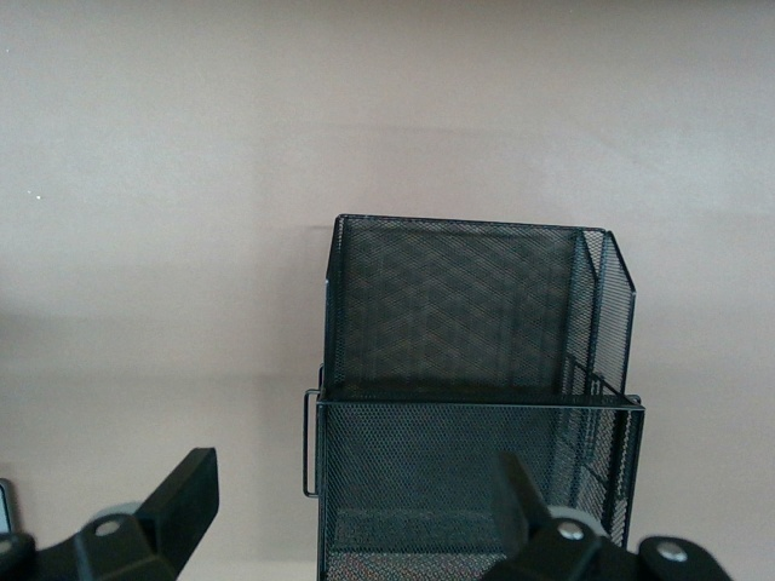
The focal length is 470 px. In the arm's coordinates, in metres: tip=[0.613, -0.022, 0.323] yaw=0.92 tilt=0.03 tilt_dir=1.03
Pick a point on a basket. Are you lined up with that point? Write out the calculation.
Basket: at (459, 363)
Going straight down, the gripper lands at: (366, 315)
Gap right in the picture ≈ 0.097 m
Gap up in the picture ≈ -0.053 m
Picture right, in the arm's axes = (cos(yaw), sin(yaw)) = (cos(0.92), sin(0.92)) = (0.606, 0.796)
Picture up, in the arm's axes = (-sin(yaw), cos(yaw)) = (-0.796, 0.606)
Move = gap right × picture right + gap up × picture up = 0.097 × (0.606, 0.796) + (-0.053) × (-0.796, 0.606) = (0.101, 0.045) m
New position = tip + move = (0.613, -0.022) + (0.101, 0.045) = (0.714, 0.023) m
Distance to move = √(0.101² + 0.045²) = 0.111 m
Lined up (within 0.02 m)? 0.111 ≥ 0.02, so no
